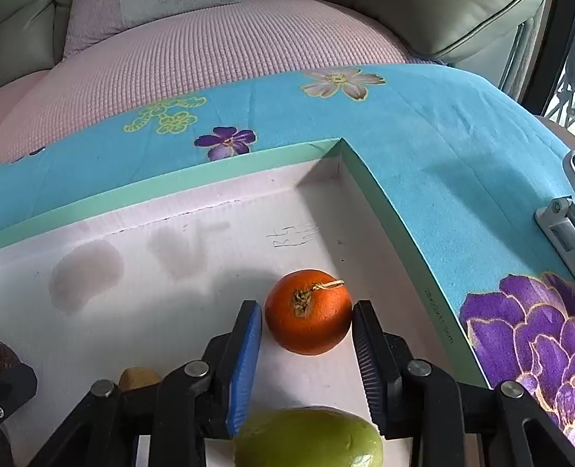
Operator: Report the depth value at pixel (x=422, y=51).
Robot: 13.9 inches, roughly.
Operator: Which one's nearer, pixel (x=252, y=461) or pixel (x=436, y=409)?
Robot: Pretty sure it's pixel (x=436, y=409).
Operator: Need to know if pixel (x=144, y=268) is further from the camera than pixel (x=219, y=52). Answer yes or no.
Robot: no
